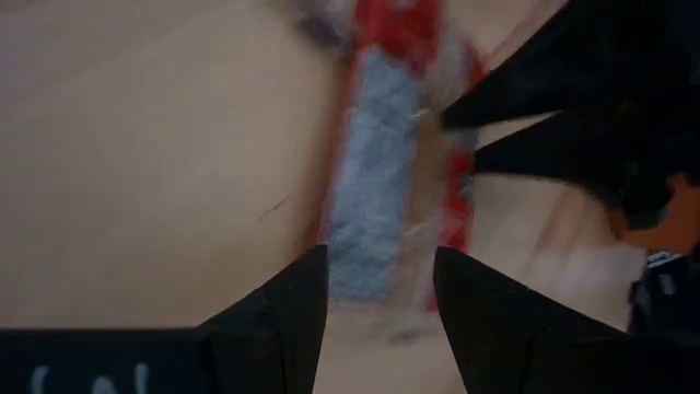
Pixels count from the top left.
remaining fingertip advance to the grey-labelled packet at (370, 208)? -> About 1.7 inches.
